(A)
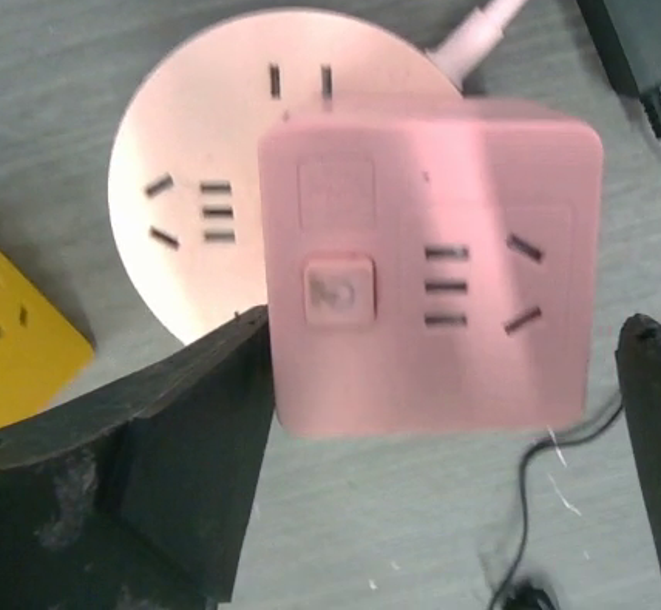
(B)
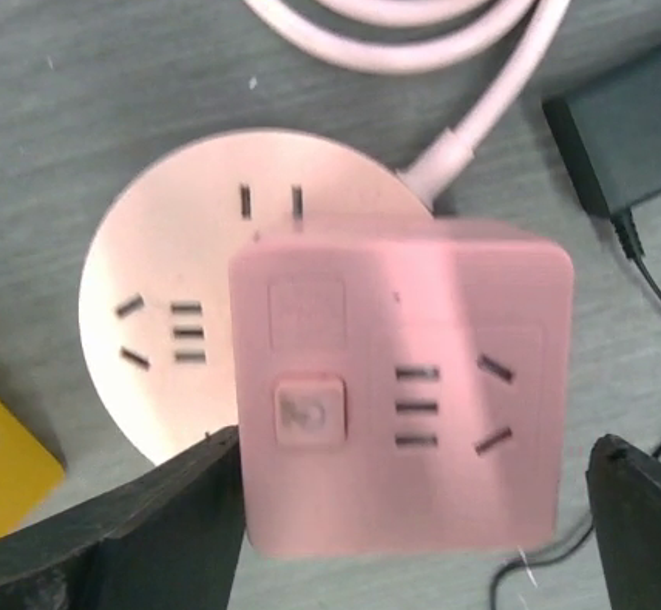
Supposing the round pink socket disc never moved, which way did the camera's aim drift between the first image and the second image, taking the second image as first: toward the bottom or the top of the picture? the bottom
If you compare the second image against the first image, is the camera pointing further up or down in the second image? up
